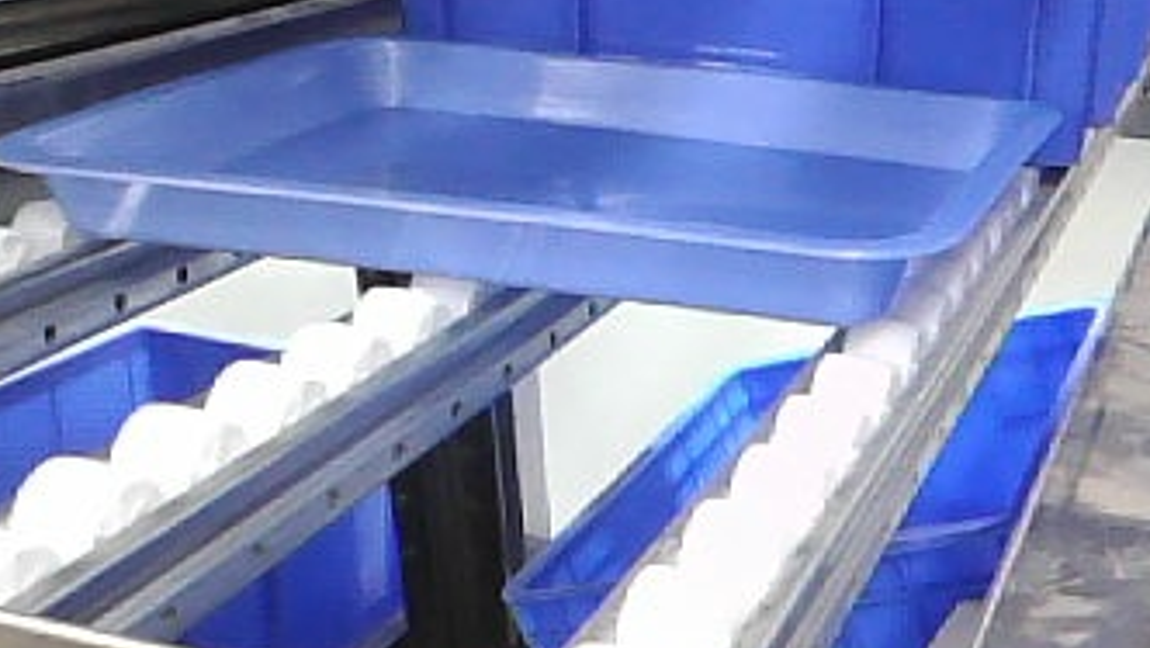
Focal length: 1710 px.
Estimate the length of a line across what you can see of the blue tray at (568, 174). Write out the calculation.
Physical size ≈ 31.5 cm
Opposite edges: (53, 120), (980, 218)
Size in pixels = √((980 − 53)² + (218 − 120)²) = 932 px
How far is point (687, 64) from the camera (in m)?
0.79
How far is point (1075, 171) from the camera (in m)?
0.73
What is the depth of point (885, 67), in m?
0.76
